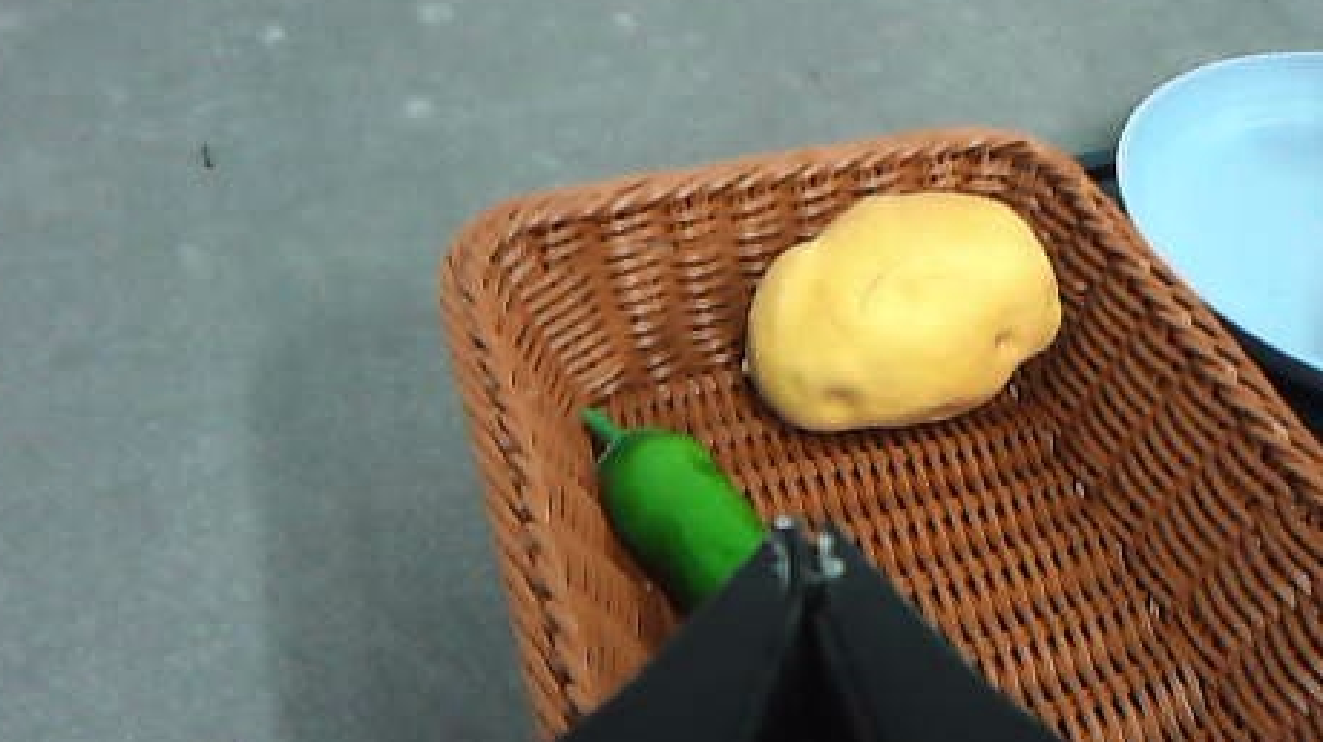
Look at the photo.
Sweeping a vertical line from the image's left edge toward its right, would it reach the yellow-brown potato before the green pepper at (691,530)?
A. yes
B. no
-> B. no
Want the yellow-brown potato farther from the image centre? Push it from which side, right or left?
A. left
B. right
-> A. left
Sliding the blue plate at (1266,171) straight sideways out of the frame, which way is the shorter trip, right or left?
A. right
B. left
-> A. right
